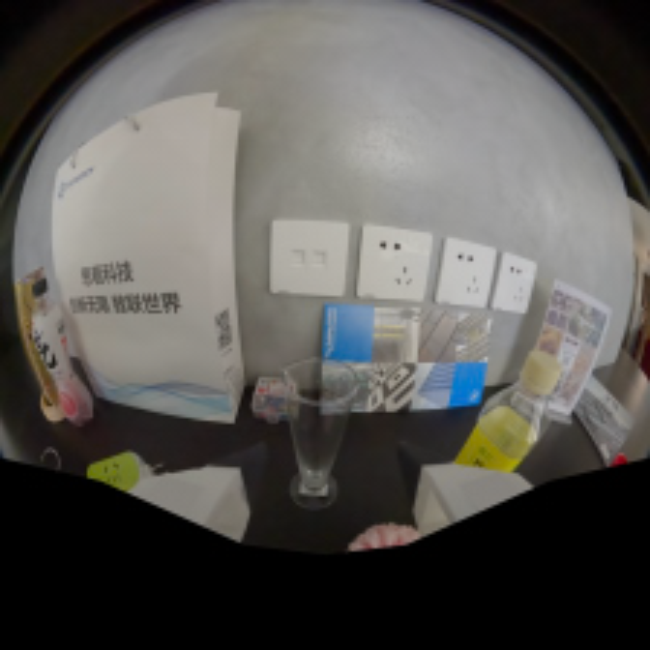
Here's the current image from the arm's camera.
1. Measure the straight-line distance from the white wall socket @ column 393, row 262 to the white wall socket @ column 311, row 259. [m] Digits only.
0.093
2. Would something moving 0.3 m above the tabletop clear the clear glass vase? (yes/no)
Yes
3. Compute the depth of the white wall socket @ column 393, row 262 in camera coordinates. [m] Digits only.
0.279
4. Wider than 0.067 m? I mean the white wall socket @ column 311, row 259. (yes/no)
Yes
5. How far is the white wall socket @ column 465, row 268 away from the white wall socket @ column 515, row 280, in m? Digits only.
0.099
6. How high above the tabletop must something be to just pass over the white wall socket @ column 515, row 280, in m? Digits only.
0.217
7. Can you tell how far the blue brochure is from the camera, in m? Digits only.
0.312
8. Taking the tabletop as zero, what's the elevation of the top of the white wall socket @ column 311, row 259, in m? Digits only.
0.220
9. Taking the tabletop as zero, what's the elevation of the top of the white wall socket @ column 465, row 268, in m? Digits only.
0.219
